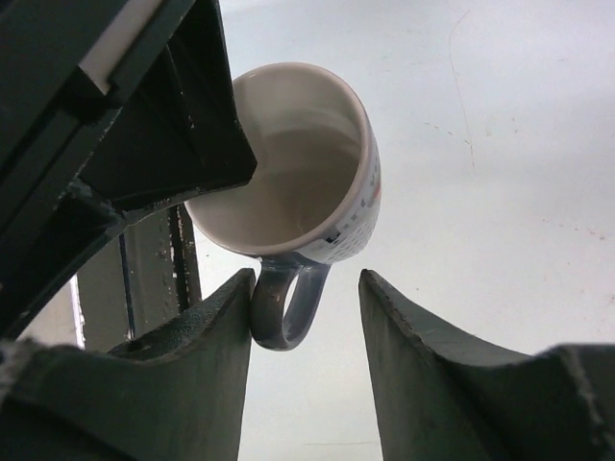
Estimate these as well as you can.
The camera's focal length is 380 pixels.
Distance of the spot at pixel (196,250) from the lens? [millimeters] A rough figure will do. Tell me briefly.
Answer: Estimated at 420 mm.
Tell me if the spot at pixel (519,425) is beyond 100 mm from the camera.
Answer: No
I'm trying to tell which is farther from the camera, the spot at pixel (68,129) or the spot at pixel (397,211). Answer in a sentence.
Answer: The spot at pixel (397,211) is the farther one.
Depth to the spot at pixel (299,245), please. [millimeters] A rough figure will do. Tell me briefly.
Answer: Maybe 119 mm.
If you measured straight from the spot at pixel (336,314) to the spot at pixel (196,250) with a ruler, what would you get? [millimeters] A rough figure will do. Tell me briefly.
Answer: Estimated: 171 mm.
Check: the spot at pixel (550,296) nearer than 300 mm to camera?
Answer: No
